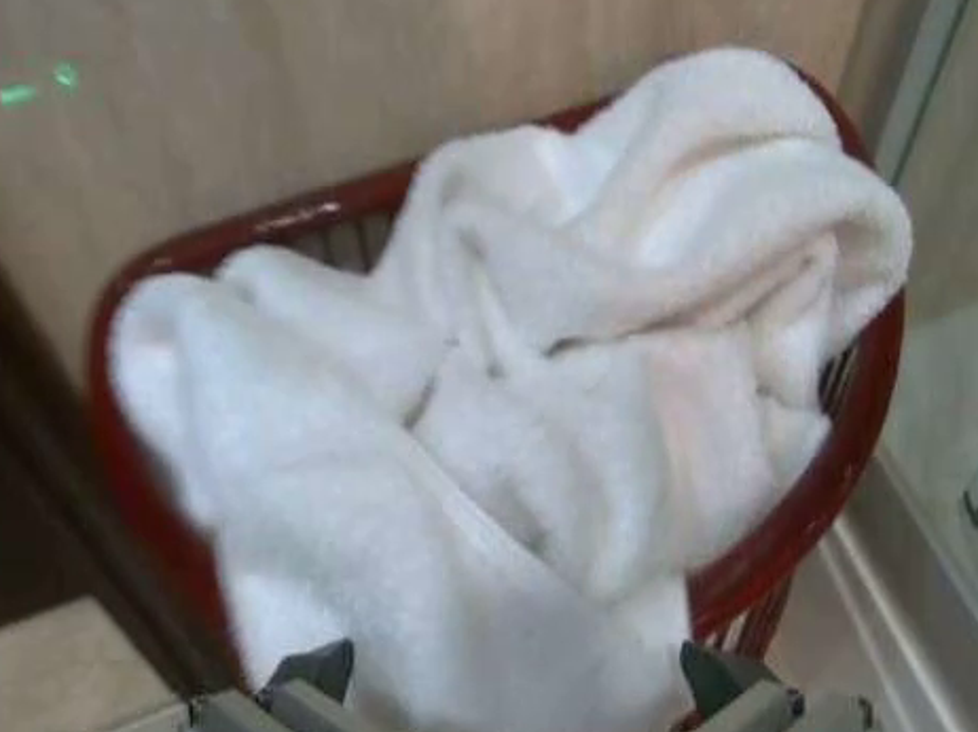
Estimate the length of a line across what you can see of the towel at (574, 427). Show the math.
True span ~ 30.1 cm
Edges: (222, 587), (903, 278)
Span in pixels = sqrt((903 - 222)**2 + (587 - 278)**2) = 748 px
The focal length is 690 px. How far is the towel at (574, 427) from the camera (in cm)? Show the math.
Distance = focal length * true span / span in pixels = 690 * 30.1 / 748 = 27.8 cm
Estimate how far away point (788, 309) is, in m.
0.299
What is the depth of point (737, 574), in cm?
27.1
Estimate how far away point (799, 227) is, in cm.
28.4
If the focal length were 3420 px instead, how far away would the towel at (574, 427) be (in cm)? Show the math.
Distance = focal length * true span / span in pixels = 3420 * 30.1 / 748 = 137.6 cm
